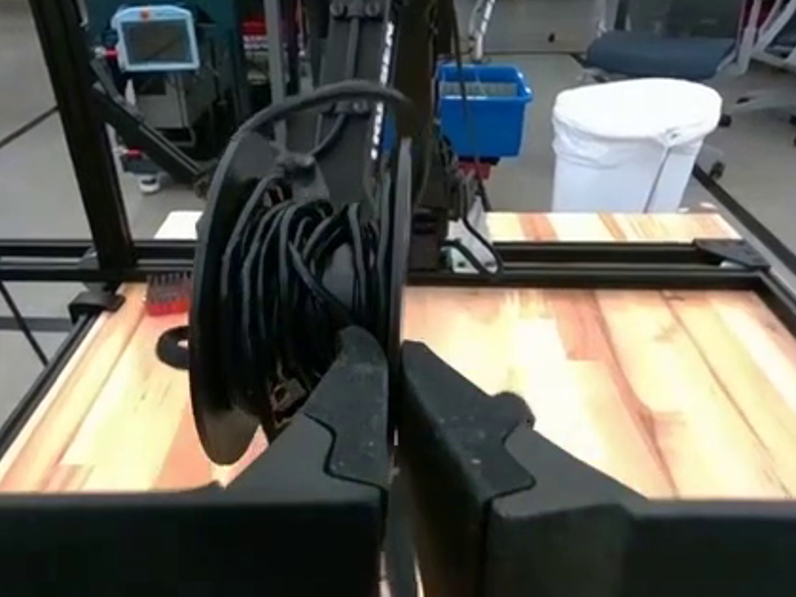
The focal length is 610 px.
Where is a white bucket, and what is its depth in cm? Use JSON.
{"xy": [630, 124], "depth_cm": 159.6}
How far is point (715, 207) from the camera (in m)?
2.430
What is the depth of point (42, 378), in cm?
59.4
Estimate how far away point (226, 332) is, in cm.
12.1
